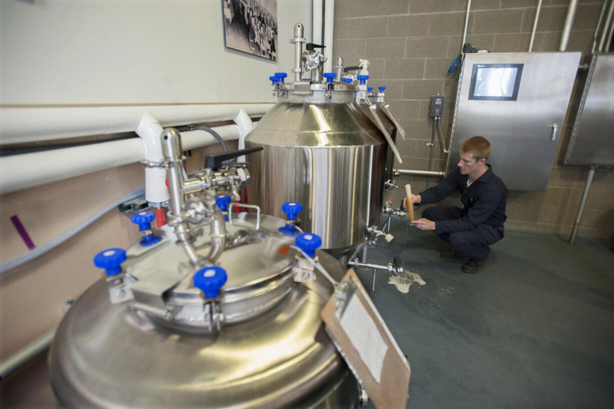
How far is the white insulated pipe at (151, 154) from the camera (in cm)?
94.9
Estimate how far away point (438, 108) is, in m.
2.715
